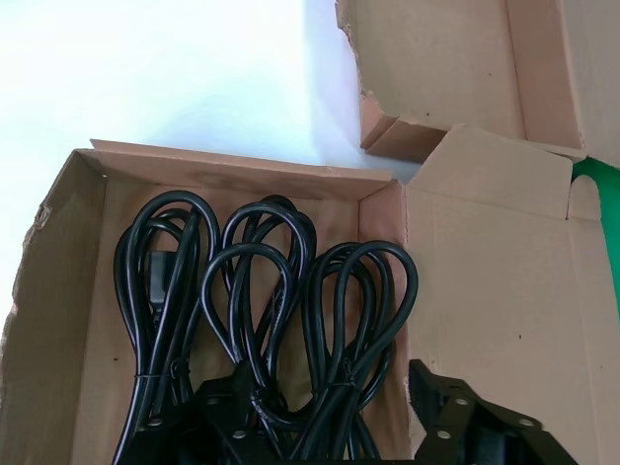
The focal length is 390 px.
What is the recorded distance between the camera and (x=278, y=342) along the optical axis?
221 millimetres

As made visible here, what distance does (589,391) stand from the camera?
11.30 inches

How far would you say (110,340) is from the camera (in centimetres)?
22.7

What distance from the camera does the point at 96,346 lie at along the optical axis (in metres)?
0.22

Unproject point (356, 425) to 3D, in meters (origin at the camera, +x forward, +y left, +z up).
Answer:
(0.202, -0.025, -0.101)

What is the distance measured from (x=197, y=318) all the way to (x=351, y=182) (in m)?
0.12

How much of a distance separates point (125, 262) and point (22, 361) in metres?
0.07

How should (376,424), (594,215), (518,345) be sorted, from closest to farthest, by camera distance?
(376,424) → (518,345) → (594,215)

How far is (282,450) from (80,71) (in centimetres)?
27.2

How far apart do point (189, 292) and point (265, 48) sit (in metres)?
0.20

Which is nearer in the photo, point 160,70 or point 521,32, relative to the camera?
point 160,70

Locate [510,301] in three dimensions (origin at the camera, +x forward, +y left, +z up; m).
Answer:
(0.271, -0.142, -0.049)

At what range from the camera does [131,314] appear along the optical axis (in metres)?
0.21

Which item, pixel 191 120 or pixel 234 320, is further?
pixel 191 120

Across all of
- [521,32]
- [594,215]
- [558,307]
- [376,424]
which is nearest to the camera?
[376,424]

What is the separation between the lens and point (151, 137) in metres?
0.26

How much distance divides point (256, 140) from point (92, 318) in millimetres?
158

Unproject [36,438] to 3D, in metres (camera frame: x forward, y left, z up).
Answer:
(0.190, 0.136, -0.102)

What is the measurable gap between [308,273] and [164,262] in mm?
81

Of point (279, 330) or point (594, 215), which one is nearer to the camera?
point (279, 330)

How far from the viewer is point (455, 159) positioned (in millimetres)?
258

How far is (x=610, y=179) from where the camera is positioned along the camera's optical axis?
356mm

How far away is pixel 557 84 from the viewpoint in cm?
33.8
